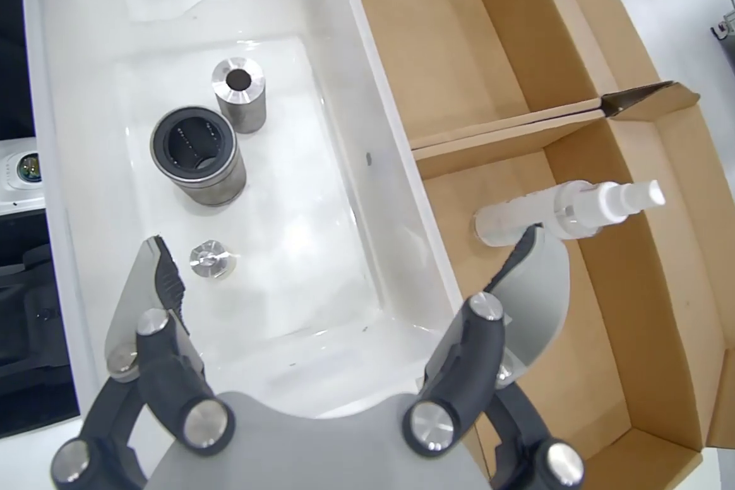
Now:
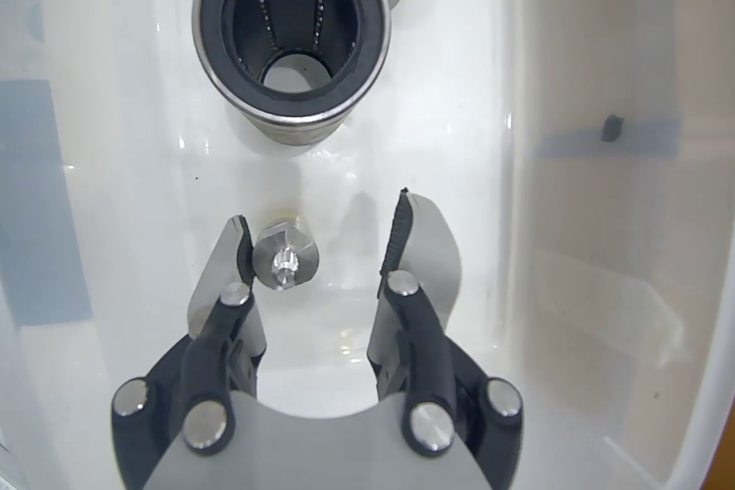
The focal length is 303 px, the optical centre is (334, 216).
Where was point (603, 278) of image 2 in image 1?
[394, 233]
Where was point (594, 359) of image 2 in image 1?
[410, 283]
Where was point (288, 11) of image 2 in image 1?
[197, 138]
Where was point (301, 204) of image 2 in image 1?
[226, 241]
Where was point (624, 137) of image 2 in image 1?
[374, 161]
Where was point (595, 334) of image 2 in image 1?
[404, 267]
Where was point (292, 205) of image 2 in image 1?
[220, 242]
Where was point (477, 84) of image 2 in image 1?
[319, 154]
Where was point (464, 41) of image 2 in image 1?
[306, 134]
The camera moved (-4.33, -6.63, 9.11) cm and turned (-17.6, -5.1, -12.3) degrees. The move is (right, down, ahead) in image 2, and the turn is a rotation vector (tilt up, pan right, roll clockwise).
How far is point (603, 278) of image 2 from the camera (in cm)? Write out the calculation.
Match in image 1: (394, 233)
Lens distortion: too large to triangulate
Estimated depth ≈ 11.4 cm
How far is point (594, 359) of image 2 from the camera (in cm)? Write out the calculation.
Match in image 1: (410, 283)
Lens distortion: too large to triangulate
Estimated depth ≈ 12.0 cm
